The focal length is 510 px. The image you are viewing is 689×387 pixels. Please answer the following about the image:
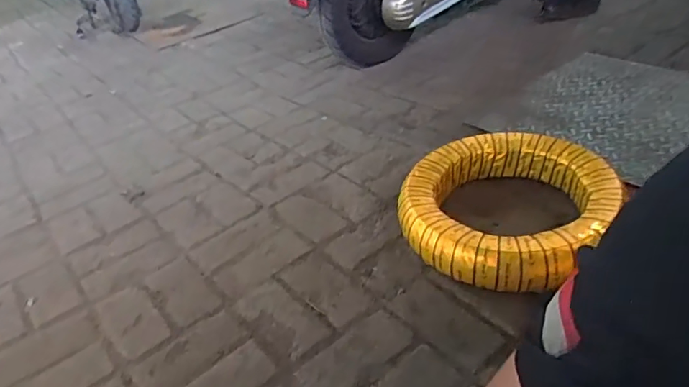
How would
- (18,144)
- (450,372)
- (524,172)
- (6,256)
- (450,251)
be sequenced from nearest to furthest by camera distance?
(450,372)
(450,251)
(524,172)
(6,256)
(18,144)

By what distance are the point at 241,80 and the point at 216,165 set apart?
628mm

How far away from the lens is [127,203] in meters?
1.334

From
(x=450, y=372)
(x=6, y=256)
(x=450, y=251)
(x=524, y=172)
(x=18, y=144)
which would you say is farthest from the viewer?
(x=18, y=144)

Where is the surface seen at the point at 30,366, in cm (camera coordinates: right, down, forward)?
(-57.7, 31.8, 93.0)

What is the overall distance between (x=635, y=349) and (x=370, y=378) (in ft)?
1.919

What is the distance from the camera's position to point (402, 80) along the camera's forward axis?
1686 millimetres

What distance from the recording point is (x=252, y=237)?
1134 millimetres

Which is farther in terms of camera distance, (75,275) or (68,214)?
(68,214)

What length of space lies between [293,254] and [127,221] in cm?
48.5

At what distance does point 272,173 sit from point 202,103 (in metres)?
0.636

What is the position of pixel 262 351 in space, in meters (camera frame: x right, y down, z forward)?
(-0.142, 0.271, 0.870)

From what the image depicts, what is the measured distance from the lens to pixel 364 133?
1449 millimetres

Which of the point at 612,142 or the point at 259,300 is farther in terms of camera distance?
the point at 612,142

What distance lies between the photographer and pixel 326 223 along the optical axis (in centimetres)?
114.3

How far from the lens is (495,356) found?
803mm

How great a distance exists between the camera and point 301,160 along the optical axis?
140.0 cm

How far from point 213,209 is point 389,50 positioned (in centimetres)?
93.7

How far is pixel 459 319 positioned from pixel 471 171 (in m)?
0.363

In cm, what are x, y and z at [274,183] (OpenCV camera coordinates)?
(-18.3, -2.7, 132.2)

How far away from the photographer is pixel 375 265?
1001 millimetres

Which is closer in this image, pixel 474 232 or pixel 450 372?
pixel 450 372

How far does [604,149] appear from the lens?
1143mm
